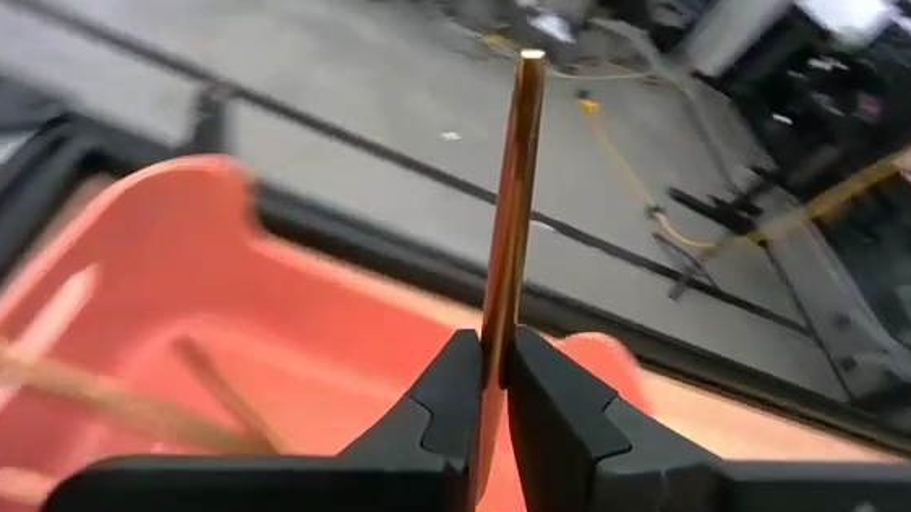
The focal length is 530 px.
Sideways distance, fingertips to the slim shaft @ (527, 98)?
0.005 metres to the right
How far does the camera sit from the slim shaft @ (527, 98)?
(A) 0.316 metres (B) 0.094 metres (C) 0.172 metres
B
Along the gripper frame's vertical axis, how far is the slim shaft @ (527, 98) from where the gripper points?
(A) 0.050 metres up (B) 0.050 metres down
A
